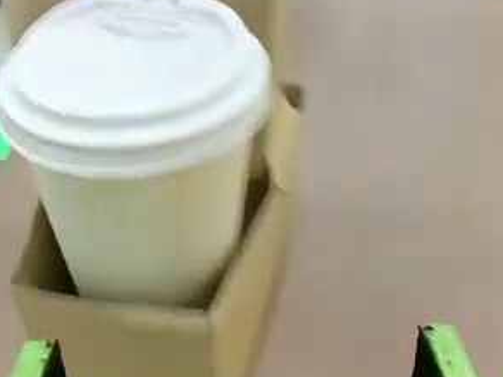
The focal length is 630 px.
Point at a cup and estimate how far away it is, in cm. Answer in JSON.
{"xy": [136, 92], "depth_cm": 17.7}
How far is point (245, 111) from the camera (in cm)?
18.3
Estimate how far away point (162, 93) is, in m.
0.177
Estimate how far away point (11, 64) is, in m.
0.193
